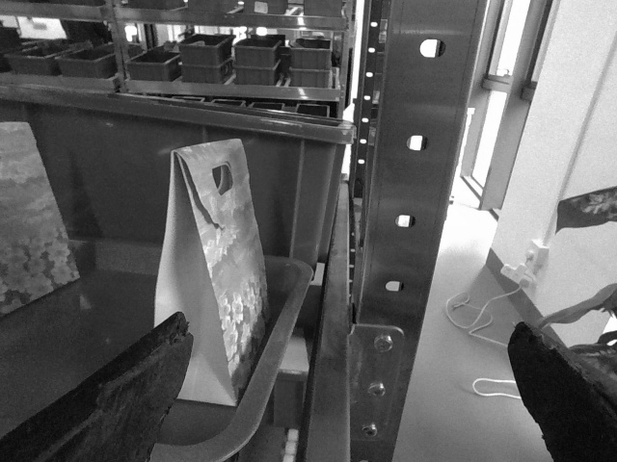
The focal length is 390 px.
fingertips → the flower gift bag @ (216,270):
15 centimetres.
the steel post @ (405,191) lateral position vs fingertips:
4 centimetres right.
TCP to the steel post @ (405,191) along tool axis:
14 centimetres.
